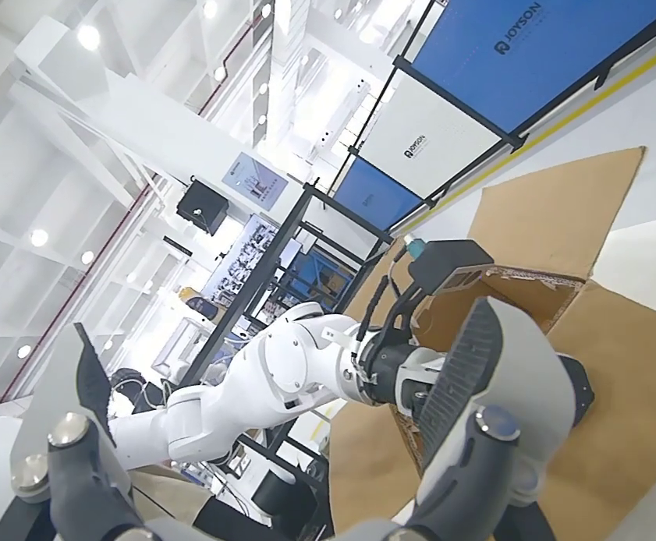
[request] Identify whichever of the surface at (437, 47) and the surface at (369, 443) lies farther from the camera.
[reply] the surface at (437, 47)
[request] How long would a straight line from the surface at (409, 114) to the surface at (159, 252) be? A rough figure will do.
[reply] 4.4 metres
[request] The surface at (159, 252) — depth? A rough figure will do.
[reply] 5.9 metres
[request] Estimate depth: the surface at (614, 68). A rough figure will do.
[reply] 2.3 metres
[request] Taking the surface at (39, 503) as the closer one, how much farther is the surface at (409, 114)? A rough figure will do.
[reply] 3.4 metres
